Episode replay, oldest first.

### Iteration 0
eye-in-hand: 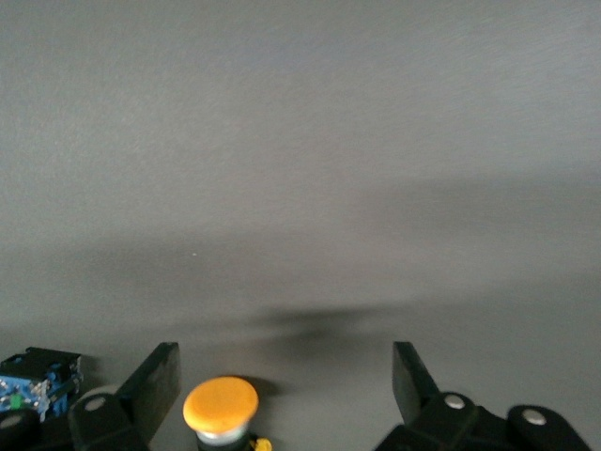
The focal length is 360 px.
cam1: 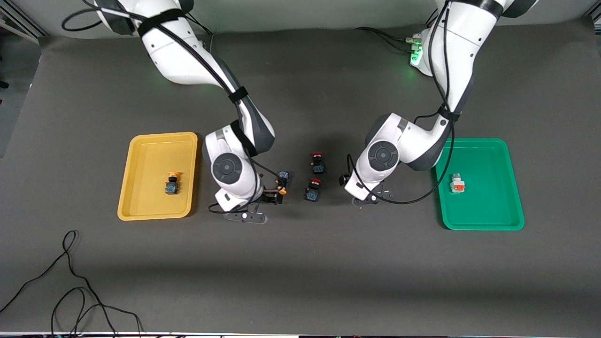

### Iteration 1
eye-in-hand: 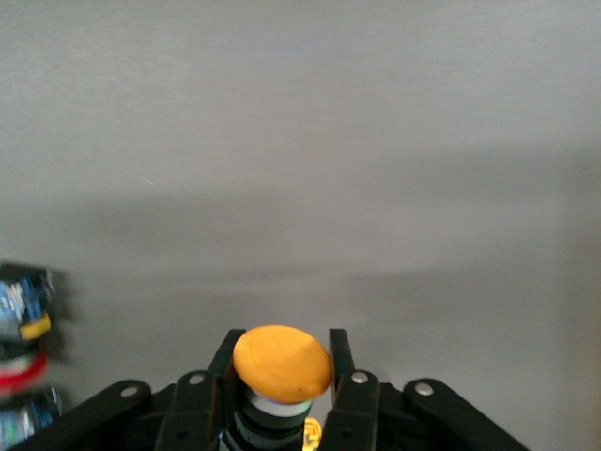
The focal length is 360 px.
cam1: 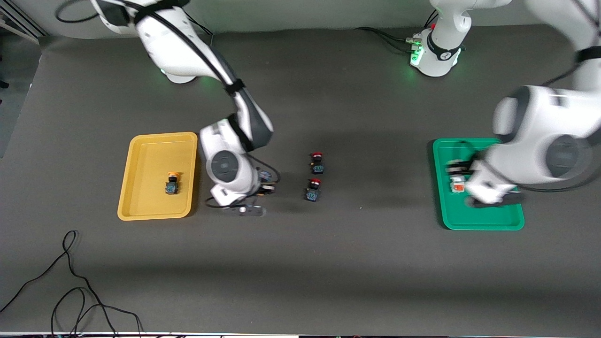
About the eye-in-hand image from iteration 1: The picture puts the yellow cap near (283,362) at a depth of 12.5 cm.
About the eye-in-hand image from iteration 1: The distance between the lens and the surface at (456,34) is 20.2 cm.
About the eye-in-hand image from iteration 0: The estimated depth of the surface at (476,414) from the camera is 10.0 cm.
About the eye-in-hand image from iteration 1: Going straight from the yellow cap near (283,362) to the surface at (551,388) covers 25.4 cm.
